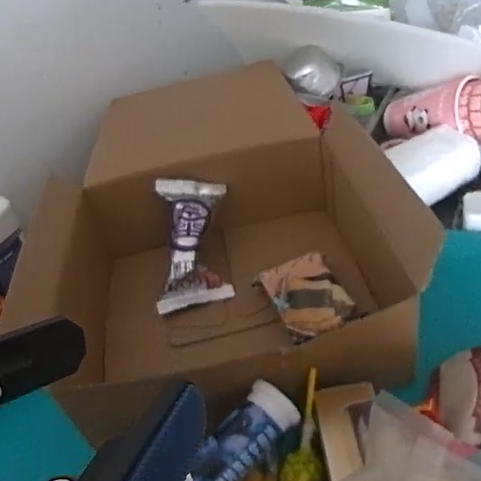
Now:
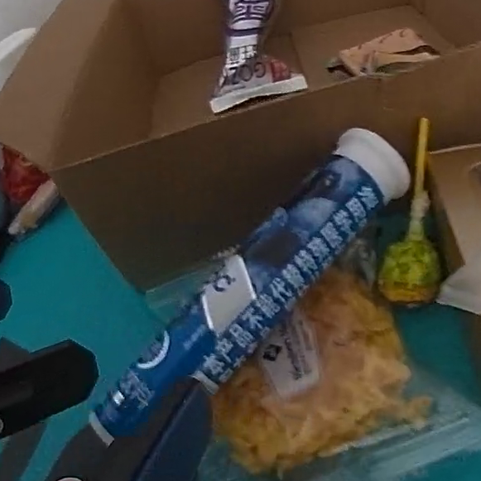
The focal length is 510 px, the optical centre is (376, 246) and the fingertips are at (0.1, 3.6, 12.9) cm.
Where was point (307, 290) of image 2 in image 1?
out of view
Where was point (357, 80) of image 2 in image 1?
[268, 321]
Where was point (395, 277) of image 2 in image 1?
[290, 479]
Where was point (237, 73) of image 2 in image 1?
[178, 283]
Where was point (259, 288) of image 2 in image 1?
out of view
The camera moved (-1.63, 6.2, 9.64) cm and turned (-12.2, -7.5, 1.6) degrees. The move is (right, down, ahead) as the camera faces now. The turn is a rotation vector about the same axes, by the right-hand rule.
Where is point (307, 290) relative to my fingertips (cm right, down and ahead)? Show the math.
Same point in image 1: out of view, so can't triangulate
Depth: about 19.0 cm
Right of the camera = (x - centre x) * depth / focal length = (307 - 376) * 19.0 / 510 = -2.6 cm
Down from the camera = (y - centre y) * depth / focal length = (290 - 246) * 19.0 / 510 = 1.6 cm
From the fingertips = (right, down, depth) - fingertips = (-2.6, 1.6, 19.0) - (0.1, 3.6, 12.9) = (-2.7, -2.0, 6.1) cm
Would the fingertips close on that exact spot? no
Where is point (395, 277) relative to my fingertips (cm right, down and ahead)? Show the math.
Same point in image 1: (290, 479)
Lens distortion: too large to triangulate
Depth: about 20.1 cm
Right of the camera = (x - centre x) * depth / focal length = (395 - 376) * 20.1 / 510 = 0.7 cm
Down from the camera = (y - centre y) * depth / focal length = (277 - 246) * 20.1 / 510 = 1.2 cm
From the fingertips = (right, down, depth) - fingertips = (0.7, 1.2, 20.1) - (0.1, 3.6, 12.9) = (0.6, -2.4, 7.2) cm
Would the fingertips close on that exact spot? no
